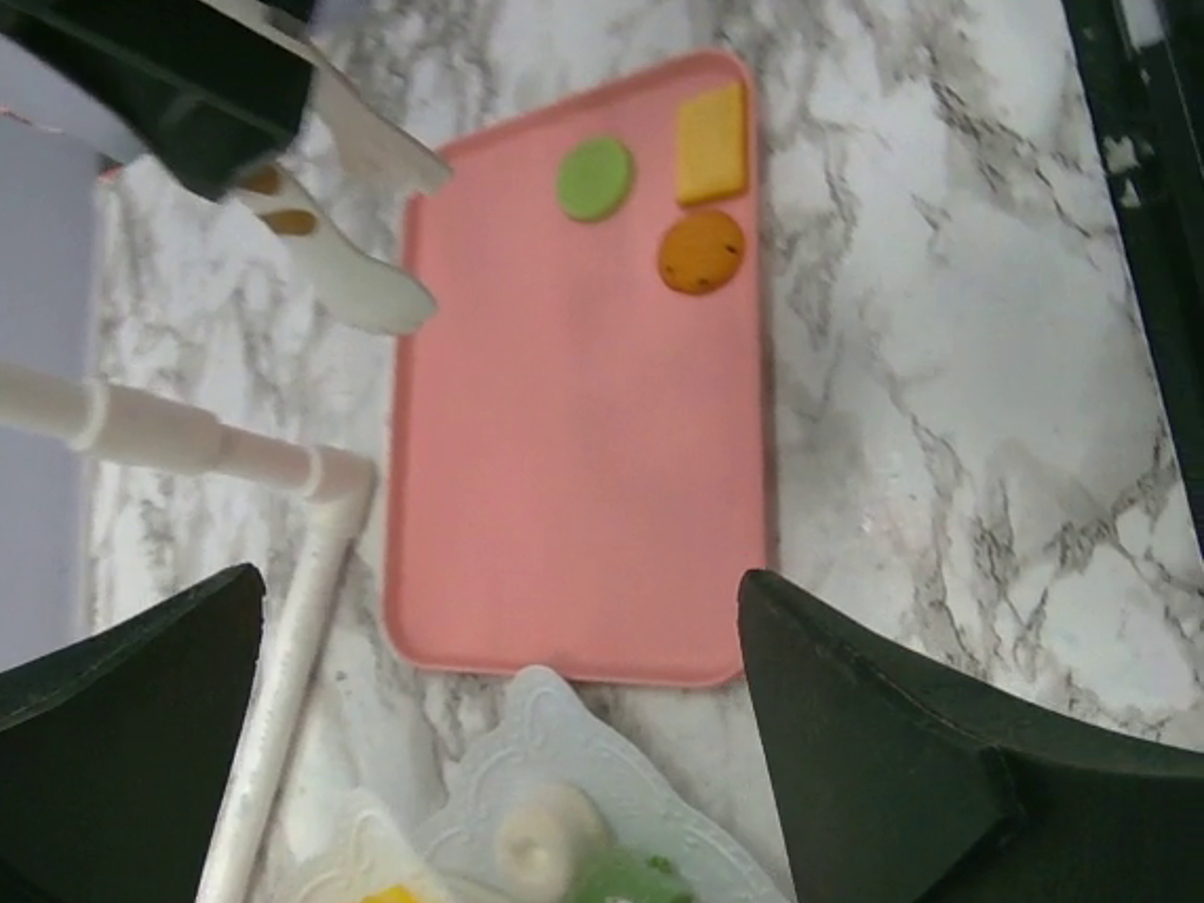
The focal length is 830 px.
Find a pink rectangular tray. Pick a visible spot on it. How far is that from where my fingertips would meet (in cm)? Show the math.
Where the fingertips would meet: at (498, 590), depth ≈ 14.9 cm
Pink rectangular tray: at (578, 501), depth ≈ 41.9 cm
Forward = object depth - fingertip depth = 41.9 - 14.9 = 27.0 cm
Right of the fingertips ≈ 2.8 cm
Down from the fingertips ≈ -1.1 cm
Straight-line distance = √(forward² + right² + down²) = √(27.0² + 2.8² + (-1.1)²) = 27.2 cm
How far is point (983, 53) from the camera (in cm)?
34.4
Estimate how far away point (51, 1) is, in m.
0.16
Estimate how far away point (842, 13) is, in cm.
38.1
